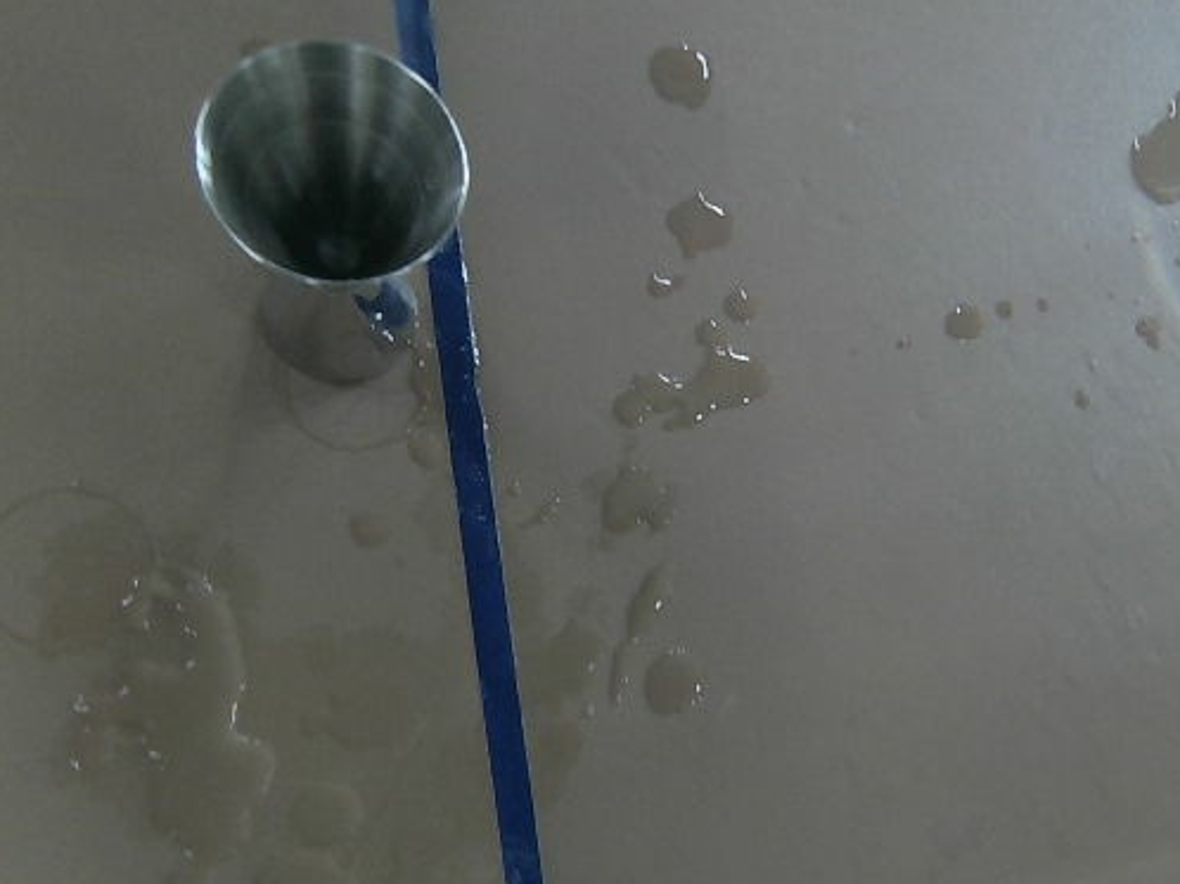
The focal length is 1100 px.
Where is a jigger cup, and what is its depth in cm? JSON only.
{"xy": [299, 112], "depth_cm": 21.9}
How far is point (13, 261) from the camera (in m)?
0.287
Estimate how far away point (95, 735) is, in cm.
28.4
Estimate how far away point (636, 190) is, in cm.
34.7
